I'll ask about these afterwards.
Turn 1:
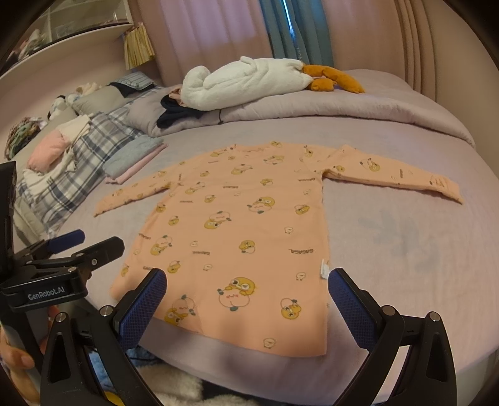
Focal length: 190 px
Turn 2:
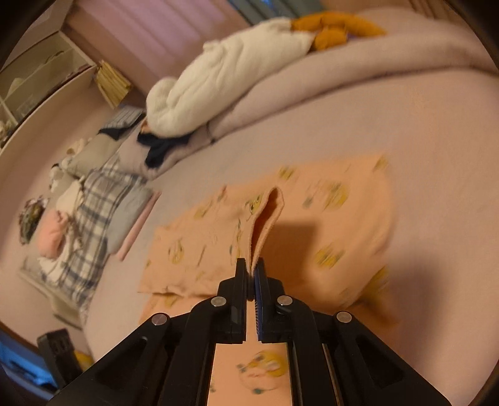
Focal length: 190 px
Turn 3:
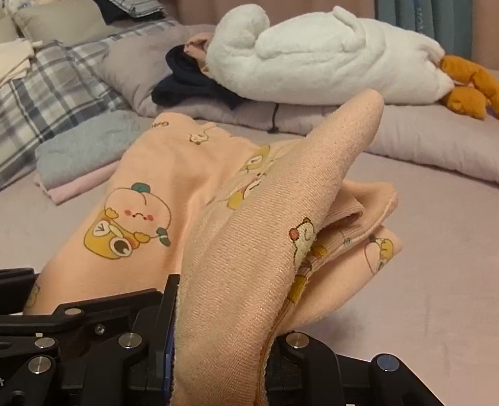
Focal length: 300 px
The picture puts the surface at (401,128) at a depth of 16.9 inches.
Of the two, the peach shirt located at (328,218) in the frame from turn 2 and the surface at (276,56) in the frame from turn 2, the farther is the surface at (276,56) in the frame from turn 2.
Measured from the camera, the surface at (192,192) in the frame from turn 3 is 6.0 inches away.
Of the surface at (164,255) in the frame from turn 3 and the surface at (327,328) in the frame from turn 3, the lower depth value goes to the surface at (164,255) in the frame from turn 3.
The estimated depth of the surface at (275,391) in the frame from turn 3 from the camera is 2.6 inches.
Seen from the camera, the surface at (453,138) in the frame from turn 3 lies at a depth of 15.2 inches.
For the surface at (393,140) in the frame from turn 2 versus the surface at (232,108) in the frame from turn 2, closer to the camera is the surface at (393,140) in the frame from turn 2.
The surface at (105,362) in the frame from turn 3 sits 2.4 inches from the camera.
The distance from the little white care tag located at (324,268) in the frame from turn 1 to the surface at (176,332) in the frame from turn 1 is 7.0 inches.
